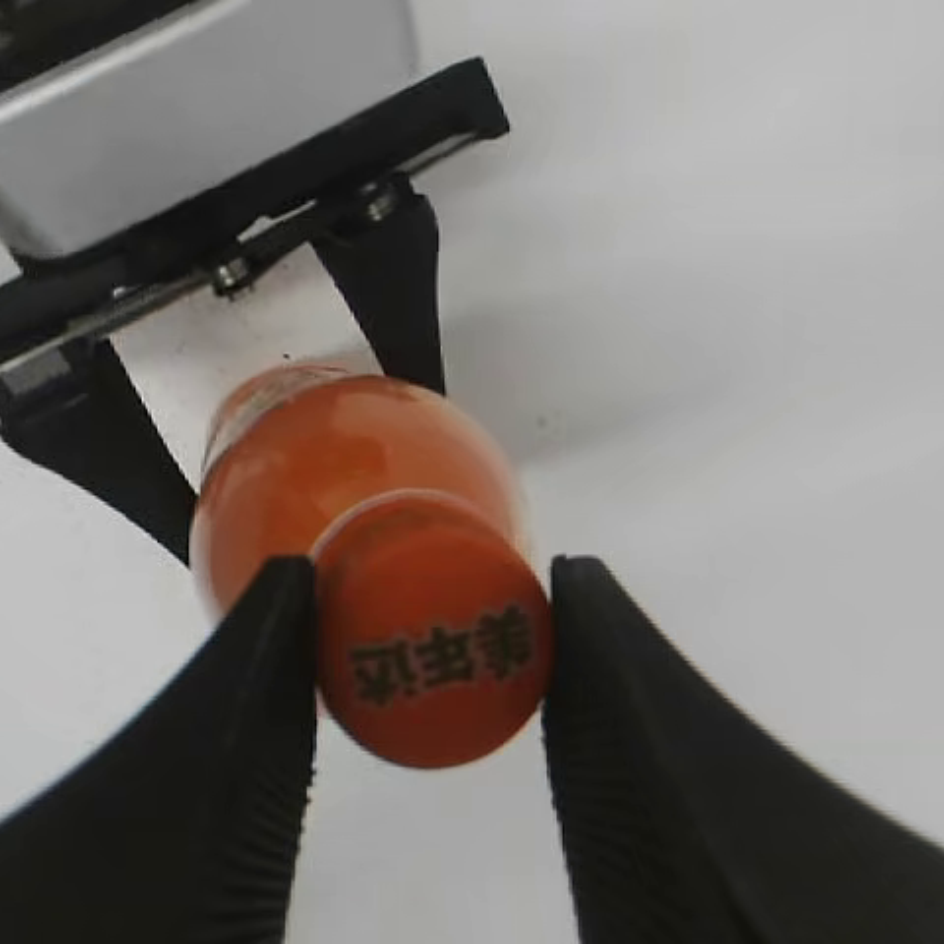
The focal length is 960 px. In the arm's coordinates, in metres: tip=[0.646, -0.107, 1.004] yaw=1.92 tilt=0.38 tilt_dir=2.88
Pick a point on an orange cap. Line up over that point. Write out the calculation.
Orange cap: at (431, 657)
Going straight down, the gripper lands at: (435, 637)
Offset right in the picture ≈ -0.002 m
Offset up in the picture ≈ 0.000 m
Picture right, in the arm's axes = (cos(yaw), sin(yaw)) = (cos(1.92), sin(1.92)) = (-0.342, 0.940)
Picture up, in the arm's axes = (-sin(yaw), cos(yaw)) = (-0.940, -0.342)
Move = offset right · picture right + offset up · picture up = -0.002 · (-0.342, 0.940) + 0.000 · (-0.940, -0.342) = (0.001, -0.002) m
Goal = tip + move = (0.646, -0.107) + (0.001, -0.002) = (0.647, -0.109) m
Distance to move = √(0.001² + (-0.002)²) = 0.002 m
Lined up to begin with (within 0.02 m)? 0.002 < 0.02, so yes
